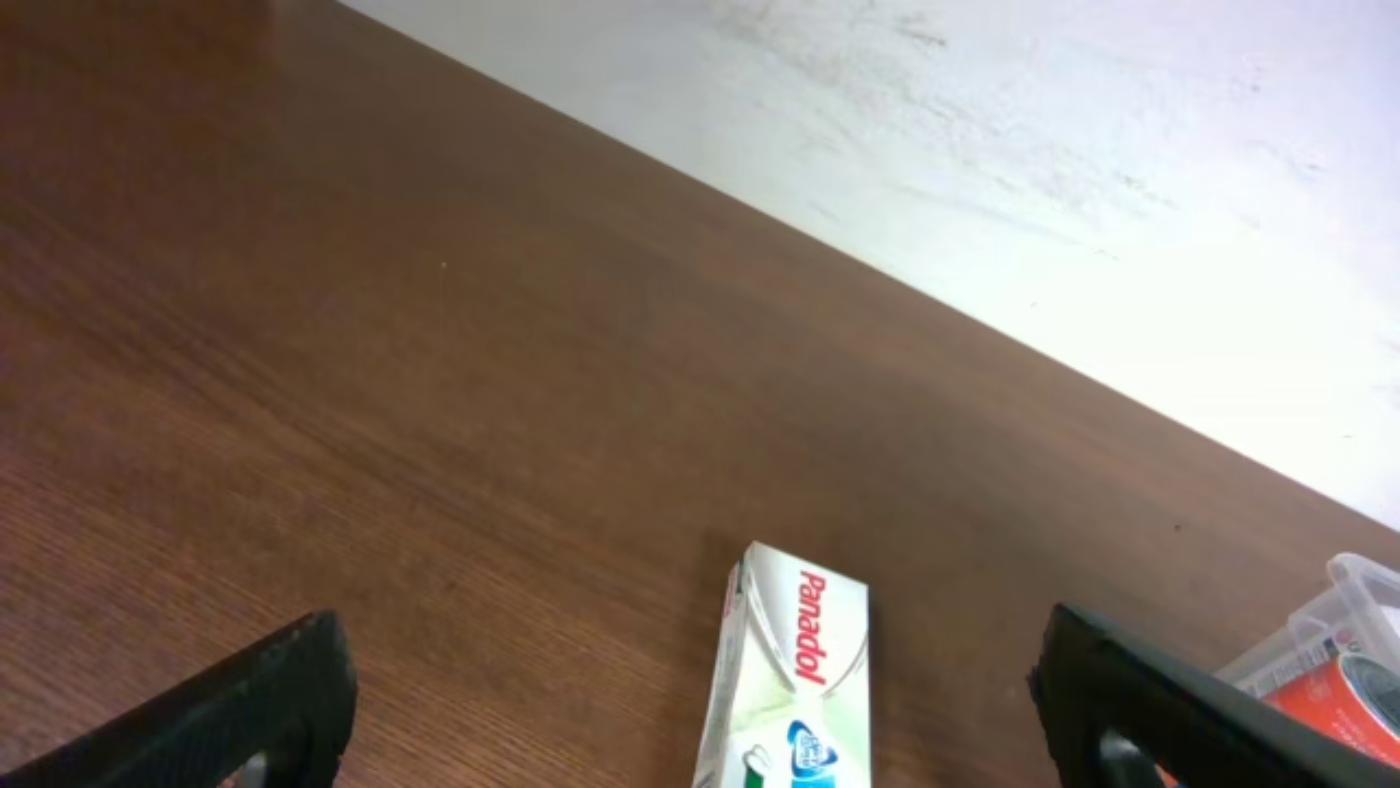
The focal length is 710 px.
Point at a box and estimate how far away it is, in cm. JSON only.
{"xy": [784, 736], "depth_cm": 22.3}
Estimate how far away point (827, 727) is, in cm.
23.0
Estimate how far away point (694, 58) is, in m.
0.56
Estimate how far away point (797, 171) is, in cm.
58.2
